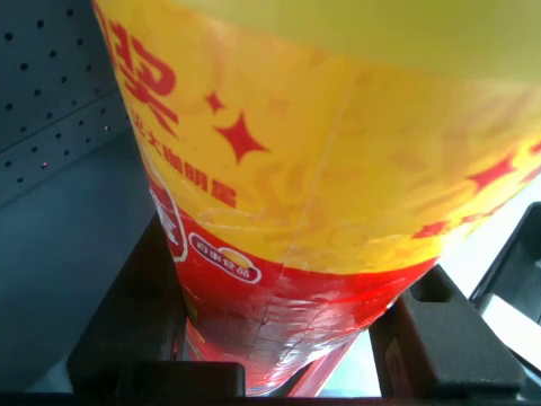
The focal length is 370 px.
the surface at (81, 84) z-depth (cm) = 28.8
the surface at (64, 283) to the surface at (32, 376) dist (cm) = 7.3
camera depth of the surface at (77, 25) (cm) = 26.1
depth to the surface at (32, 376) (cm) = 26.6
true distance the surface at (77, 25) to the surface at (83, 68) (cm) = 3.3
